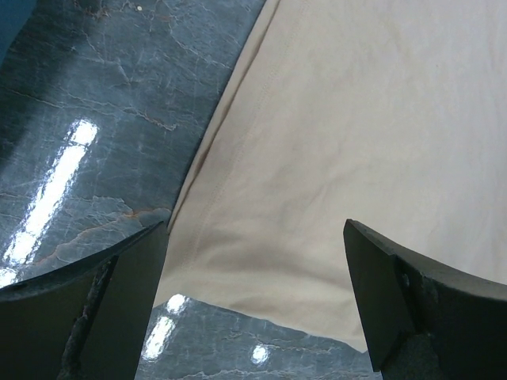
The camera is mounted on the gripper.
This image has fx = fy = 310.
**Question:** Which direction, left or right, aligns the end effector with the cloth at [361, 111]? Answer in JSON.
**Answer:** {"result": "right"}

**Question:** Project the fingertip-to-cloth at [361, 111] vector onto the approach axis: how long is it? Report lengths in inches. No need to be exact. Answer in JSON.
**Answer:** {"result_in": 6}

